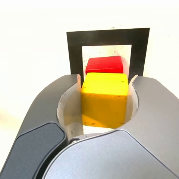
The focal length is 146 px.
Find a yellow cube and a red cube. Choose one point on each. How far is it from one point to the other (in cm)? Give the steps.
Yellow cube: at (104, 99), depth ~ 11.6 cm
Red cube: at (105, 65), depth ~ 16.4 cm
Difference in the image plane ~ 3.6 cm
Depth difference = 16.4 - 11.6 = 4.8 cm
Total distance = sqrt(difference in the image plane**2 + depth difference**2) = sqrt(3.6**2 + 4.8**2) = 6.0 cm
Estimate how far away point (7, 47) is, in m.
0.20
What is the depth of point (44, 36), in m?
0.19
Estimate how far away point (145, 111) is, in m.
0.07
